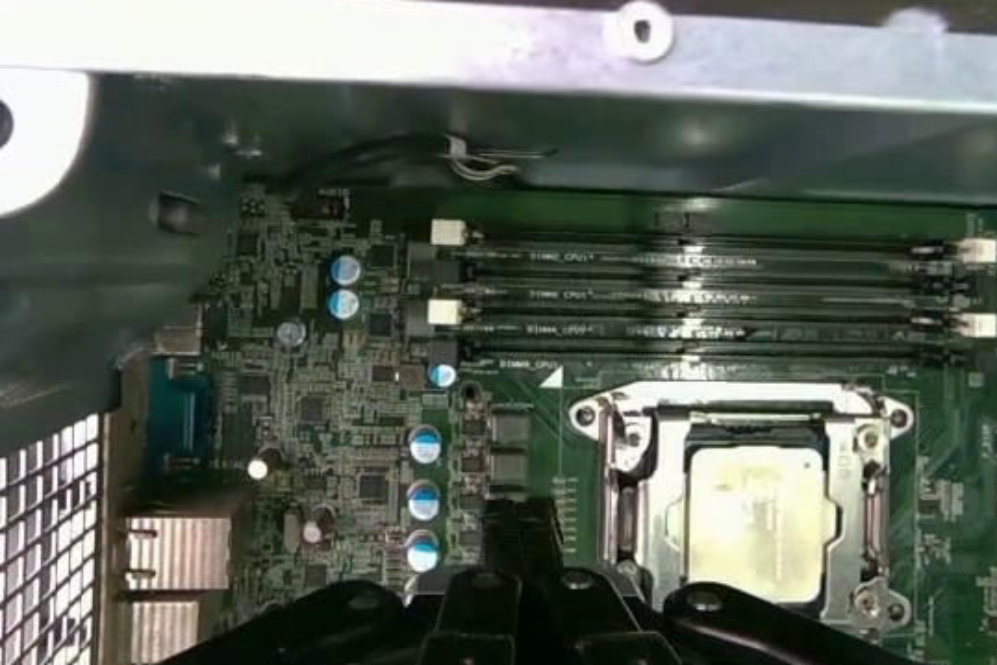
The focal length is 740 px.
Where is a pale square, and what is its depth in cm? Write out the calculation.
Location: (757, 521)
Edge pixels: (684, 523), (831, 523)
Span in the image = 831 − 684 = 147 px
Actual span ≈ 4.3 cm
Depth = focal length × actual span / span in the image = 740 × 4.3 / 147 = 21.6 cm
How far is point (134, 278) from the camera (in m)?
0.113
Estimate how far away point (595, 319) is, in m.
0.206
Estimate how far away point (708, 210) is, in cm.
21.0
